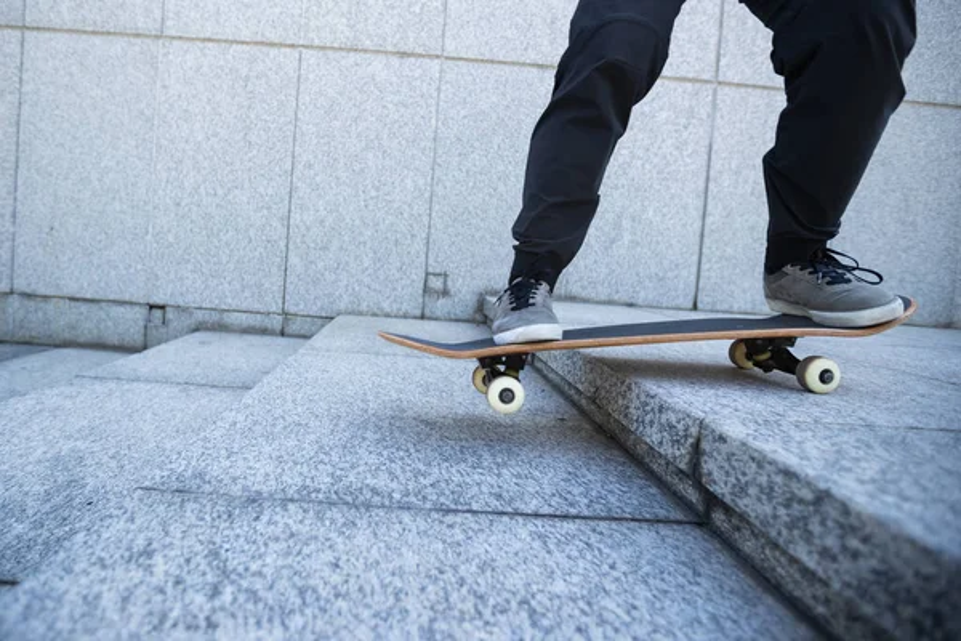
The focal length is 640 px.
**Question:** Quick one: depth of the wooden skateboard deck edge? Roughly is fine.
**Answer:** It's 91 centimeters away.

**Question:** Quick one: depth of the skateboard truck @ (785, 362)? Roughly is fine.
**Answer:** It's 97 centimeters away.

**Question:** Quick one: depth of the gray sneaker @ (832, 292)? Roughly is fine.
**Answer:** It's 92 centimeters away.

